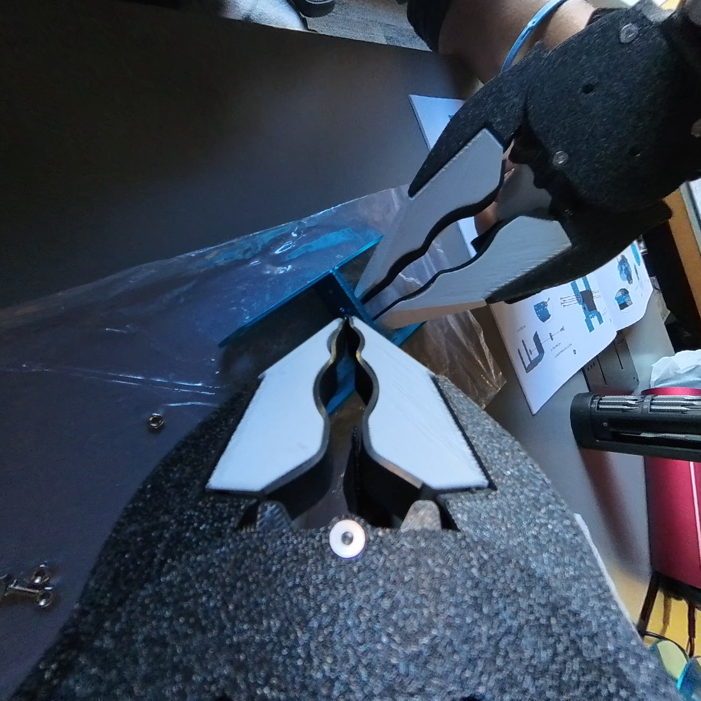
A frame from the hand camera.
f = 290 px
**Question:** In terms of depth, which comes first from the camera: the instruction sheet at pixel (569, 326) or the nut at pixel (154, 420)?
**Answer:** Of the instruction sheet at pixel (569, 326) and the nut at pixel (154, 420), the shallower in depth is the nut.

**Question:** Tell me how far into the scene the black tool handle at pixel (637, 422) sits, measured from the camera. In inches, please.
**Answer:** The range from the camera to the black tool handle at pixel (637, 422) is 9.8 in.

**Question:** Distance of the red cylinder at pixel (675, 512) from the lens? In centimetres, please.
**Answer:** The z-distance from the camera to the red cylinder at pixel (675, 512) is 31.3 cm.

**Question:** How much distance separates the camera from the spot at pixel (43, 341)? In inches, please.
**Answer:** The range from the camera to the spot at pixel (43, 341) is 4.3 in.

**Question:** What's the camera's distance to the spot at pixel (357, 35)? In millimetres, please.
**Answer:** Measured from the camera, the spot at pixel (357, 35) is 1301 mm away.

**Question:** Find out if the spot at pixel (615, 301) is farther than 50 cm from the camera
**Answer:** No.

